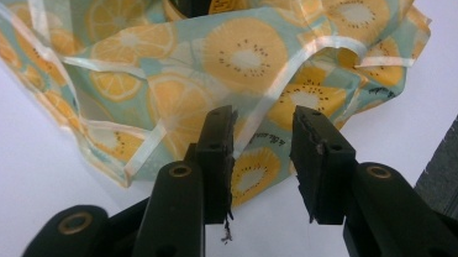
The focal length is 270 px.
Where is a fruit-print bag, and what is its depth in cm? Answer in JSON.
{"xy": [129, 72], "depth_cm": 15.0}
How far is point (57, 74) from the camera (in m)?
0.157
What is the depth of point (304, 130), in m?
0.092
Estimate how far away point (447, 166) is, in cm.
103.6
